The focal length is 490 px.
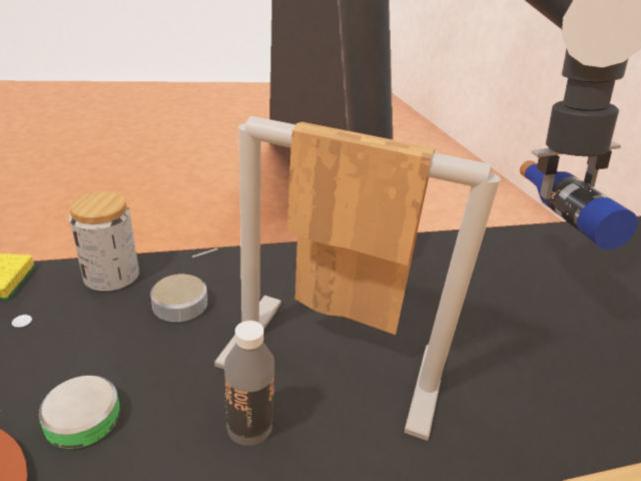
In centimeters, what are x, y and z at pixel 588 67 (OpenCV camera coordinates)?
(34.4, -22.2, 63.2)

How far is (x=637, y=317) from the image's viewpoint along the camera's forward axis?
0.855 meters

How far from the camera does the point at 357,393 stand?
66.9cm

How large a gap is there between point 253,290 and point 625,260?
789 millimetres

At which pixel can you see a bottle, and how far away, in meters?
[249,386], 0.534 meters

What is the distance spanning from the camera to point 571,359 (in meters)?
0.755

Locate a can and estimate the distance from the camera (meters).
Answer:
(79, 412), 0.571 meters

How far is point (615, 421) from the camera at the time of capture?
26.07 inches

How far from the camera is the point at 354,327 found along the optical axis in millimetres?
779

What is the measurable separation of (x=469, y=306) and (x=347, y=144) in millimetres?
448

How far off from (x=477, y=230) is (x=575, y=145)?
0.875ft

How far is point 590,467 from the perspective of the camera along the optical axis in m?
0.601

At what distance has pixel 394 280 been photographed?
0.629 m

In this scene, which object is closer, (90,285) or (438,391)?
(438,391)

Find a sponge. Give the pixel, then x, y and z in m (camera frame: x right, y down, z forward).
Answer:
(0, 278), at (-0.505, 0.059, 0.773)

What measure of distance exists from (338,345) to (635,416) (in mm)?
418

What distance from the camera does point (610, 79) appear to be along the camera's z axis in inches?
24.89

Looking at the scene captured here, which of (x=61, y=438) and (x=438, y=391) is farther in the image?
(x=438, y=391)

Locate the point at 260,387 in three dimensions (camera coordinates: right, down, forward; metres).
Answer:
(-0.066, 0.162, 0.541)

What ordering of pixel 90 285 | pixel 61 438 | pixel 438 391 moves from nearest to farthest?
1. pixel 61 438
2. pixel 438 391
3. pixel 90 285
